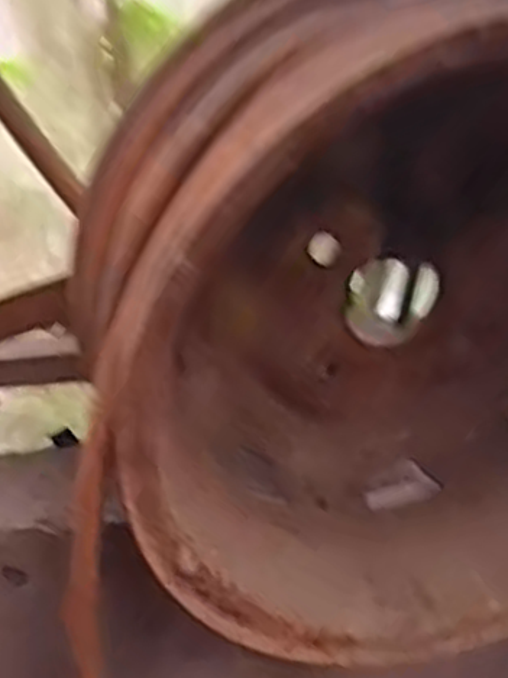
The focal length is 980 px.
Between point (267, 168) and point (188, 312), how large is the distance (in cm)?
17.7

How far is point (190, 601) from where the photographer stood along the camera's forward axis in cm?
50.1

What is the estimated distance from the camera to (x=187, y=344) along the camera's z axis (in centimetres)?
56.4

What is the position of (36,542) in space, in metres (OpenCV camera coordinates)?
(-0.142, 0.134, 0.627)

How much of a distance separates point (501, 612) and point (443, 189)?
251 millimetres

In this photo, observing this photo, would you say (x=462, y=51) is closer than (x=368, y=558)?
Yes

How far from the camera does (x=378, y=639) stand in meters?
0.57

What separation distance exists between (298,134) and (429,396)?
27.8 centimetres

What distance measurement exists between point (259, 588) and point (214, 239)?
23.1 cm

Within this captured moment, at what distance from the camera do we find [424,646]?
22.57 inches

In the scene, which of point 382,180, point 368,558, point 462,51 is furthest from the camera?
point 368,558

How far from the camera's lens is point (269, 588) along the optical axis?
54.7 centimetres

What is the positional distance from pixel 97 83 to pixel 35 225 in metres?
0.10

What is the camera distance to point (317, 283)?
0.56 meters

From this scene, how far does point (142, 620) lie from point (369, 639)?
18.3cm

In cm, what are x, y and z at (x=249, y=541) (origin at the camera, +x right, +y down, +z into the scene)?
(-0.2, 11.6, 54.7)

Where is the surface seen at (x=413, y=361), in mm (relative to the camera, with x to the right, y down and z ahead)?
(97, 16, 603)

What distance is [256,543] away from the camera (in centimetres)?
55.2

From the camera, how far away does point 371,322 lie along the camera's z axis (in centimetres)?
77.0

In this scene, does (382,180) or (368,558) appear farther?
(368,558)

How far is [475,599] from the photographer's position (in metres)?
0.58

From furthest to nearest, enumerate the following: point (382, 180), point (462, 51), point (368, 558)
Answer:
point (368, 558) > point (382, 180) > point (462, 51)
